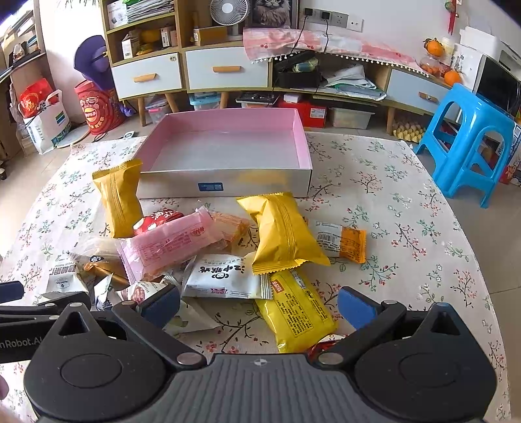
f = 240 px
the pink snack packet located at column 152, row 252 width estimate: 4 centimetres
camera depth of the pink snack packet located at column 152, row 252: 20 centimetres
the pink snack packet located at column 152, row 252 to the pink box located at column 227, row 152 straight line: 24 centimetres
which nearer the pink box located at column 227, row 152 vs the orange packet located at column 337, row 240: the orange packet
